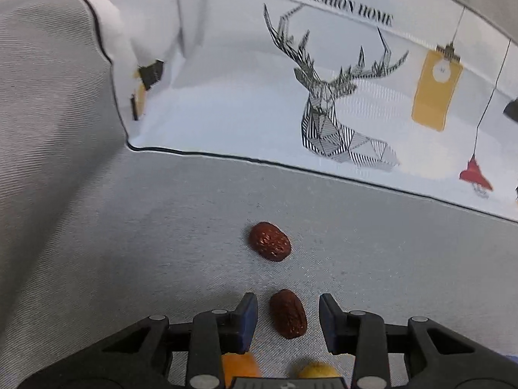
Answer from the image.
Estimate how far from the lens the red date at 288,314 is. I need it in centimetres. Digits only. 18.4
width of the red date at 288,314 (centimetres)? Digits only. 2.3
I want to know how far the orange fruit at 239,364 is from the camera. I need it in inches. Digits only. 5.7
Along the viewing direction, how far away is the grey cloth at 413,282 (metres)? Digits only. 0.237
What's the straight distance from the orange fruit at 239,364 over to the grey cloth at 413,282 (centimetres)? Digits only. 16.9
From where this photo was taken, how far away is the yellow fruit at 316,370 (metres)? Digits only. 0.161
